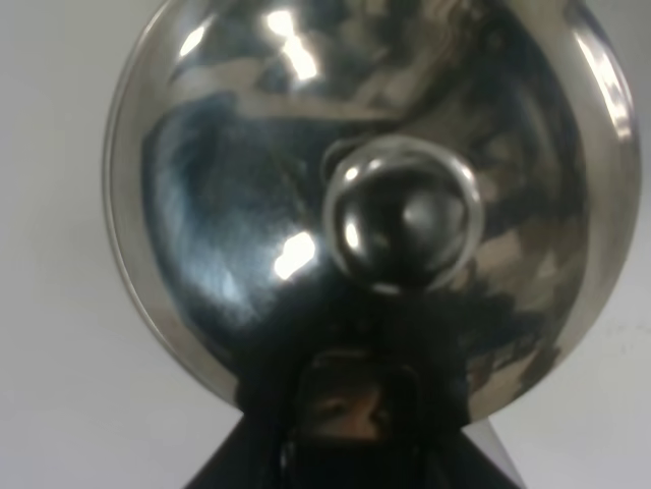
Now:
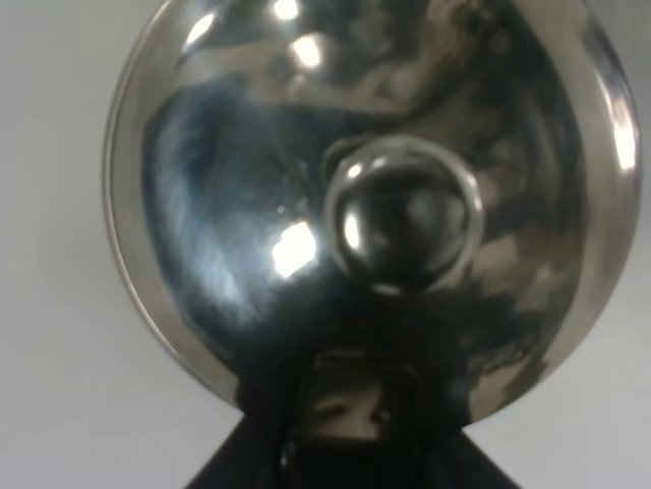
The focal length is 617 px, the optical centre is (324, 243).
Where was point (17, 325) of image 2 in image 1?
[29, 303]
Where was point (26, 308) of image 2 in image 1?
[36, 286]
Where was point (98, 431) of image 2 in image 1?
[115, 403]
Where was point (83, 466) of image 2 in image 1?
[103, 438]
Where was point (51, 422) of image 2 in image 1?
[68, 397]
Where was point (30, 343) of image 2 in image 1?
[42, 321]
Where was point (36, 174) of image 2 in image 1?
[36, 152]
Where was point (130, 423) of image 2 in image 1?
[146, 393]
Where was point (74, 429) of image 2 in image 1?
[92, 402]
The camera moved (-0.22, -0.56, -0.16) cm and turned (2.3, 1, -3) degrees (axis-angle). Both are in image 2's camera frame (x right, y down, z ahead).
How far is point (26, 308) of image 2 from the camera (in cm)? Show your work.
Match in image 1: (36, 286)
Lens distortion: small
Without the rotation = (36, 286) rotated by (-2.3, -1, 3) degrees = (19, 296)
Shift in y = 296 - 308 = -12 px
Pixels from centre = 296 - 243 = 53 px
Depth = (focal length * move down - pixels from centre * move ahead) / shift = (617 * (-0.56) - 53 * (-0.16)) / (-12) = (-345.52 - (-8.48)) / (-12) = -337.04 / (-12) = 28.1 cm
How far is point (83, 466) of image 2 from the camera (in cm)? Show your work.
Match in image 1: (103, 438)
Lens distortion: small
Without the rotation = (103, 438) rotated by (-2.3, -1, 3) degrees = (77, 455)
Shift in y = 455 - 466 = -11 px
Pixels from centre = 455 - 243 = 212 px
Depth = (focal length * move down - pixels from centre * move ahead) / shift = (617 * (-0.56) - 212 * (-0.16)) / (-11) = (-345.52 - (-33.92)) / (-11) = -311.6 / (-11) = 28.3 cm
